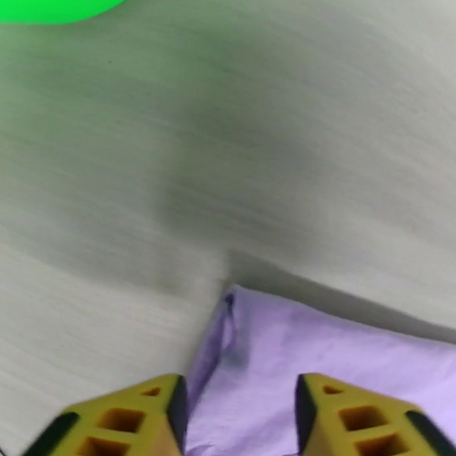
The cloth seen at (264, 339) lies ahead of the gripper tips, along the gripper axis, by 32 millimetres.
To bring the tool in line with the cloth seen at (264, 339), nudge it right.
